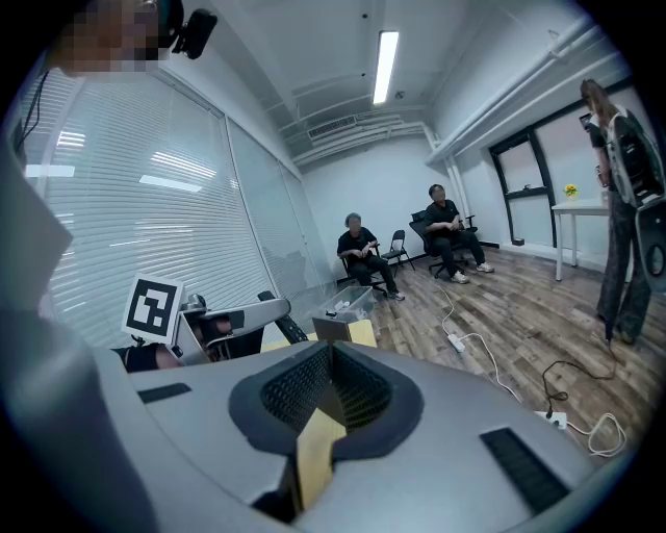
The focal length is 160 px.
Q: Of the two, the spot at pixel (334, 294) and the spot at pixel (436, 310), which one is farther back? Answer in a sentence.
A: Of the spot at pixel (334, 294) and the spot at pixel (436, 310), the camera is farther from the spot at pixel (334, 294).
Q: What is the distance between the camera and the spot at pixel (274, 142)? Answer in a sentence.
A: The camera sees the spot at pixel (274, 142) at a depth of 6.7ft.
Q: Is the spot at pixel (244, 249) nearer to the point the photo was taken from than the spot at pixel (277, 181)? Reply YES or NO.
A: YES.
